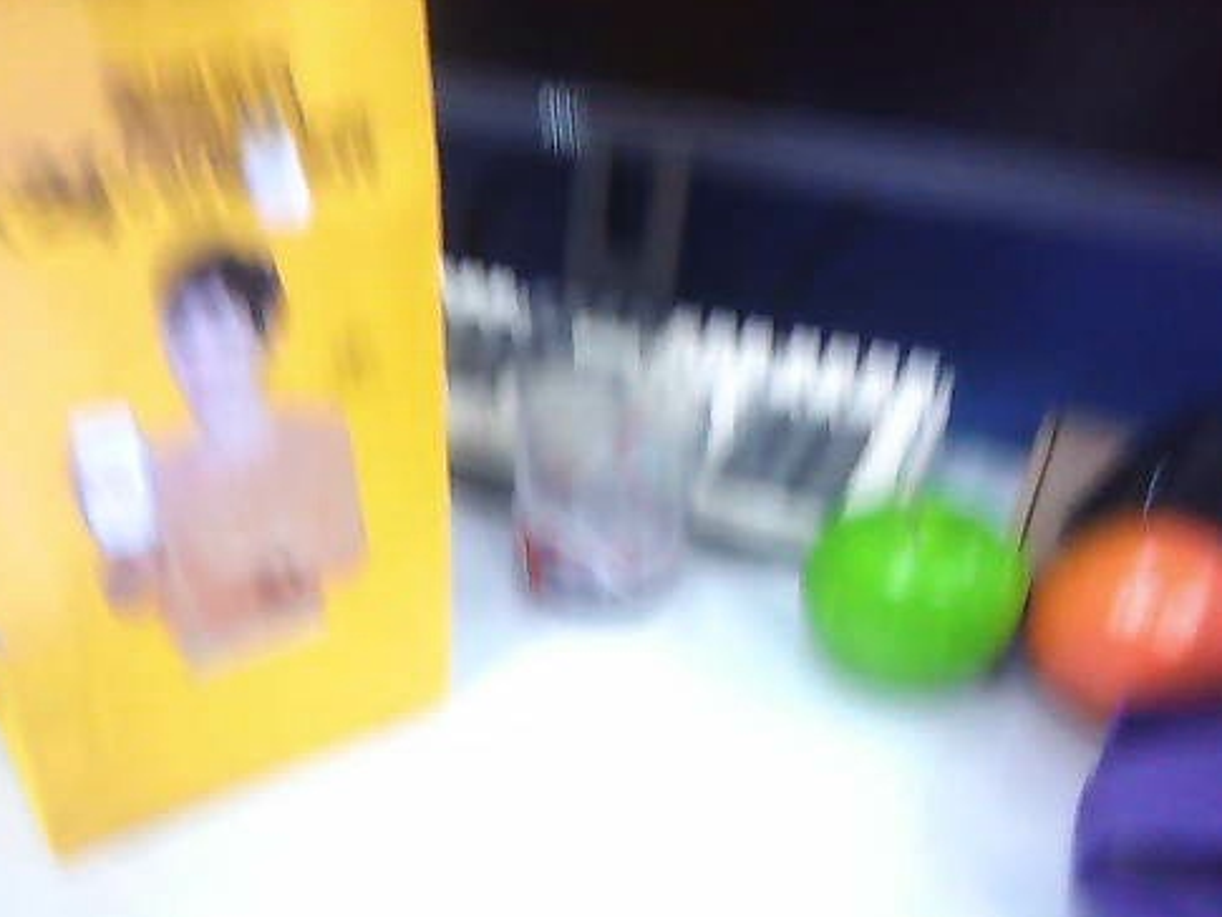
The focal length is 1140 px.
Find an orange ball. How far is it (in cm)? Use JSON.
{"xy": [1147, 615], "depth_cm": 39.9}
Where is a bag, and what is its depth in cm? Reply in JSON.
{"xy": [162, 364], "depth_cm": 30.4}
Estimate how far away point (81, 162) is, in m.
0.273
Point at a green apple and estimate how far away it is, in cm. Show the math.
Pixel: (910, 588)
Edge pixels: (896, 497), (940, 688)
Size in pixels = √((940 - 896)² + (688 - 497)²) = 196 px
True size ≈ 7.5 cm
Depth = focal length × true size / size in pixels = 1140 × 7.5 / 196 = 43.6 cm
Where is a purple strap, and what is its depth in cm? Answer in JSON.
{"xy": [1185, 857], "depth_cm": 32.0}
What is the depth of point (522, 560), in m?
0.500
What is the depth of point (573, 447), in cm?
45.8
